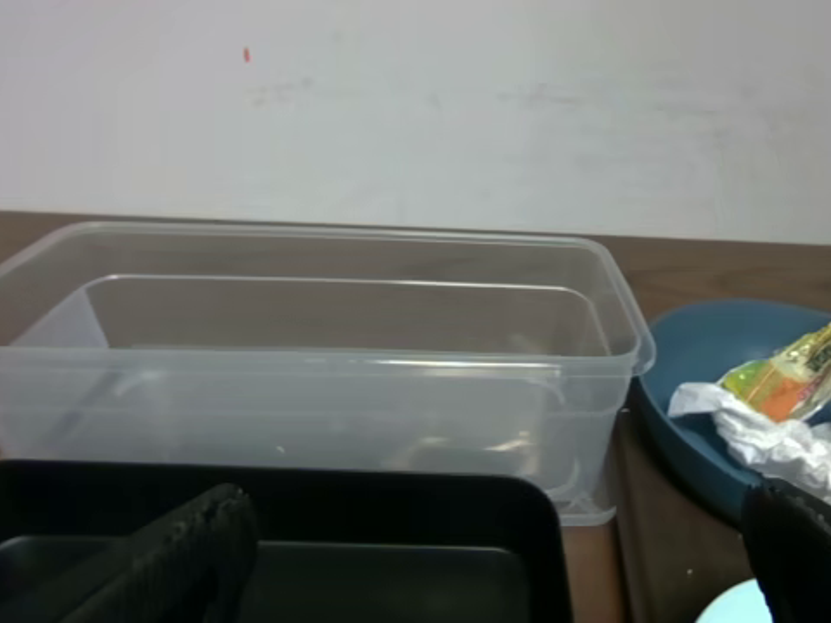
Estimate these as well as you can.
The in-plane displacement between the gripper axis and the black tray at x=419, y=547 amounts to 3.7 centimeters left and 15.0 centimeters down.
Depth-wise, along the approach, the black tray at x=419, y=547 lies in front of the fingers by 12.3 centimeters.
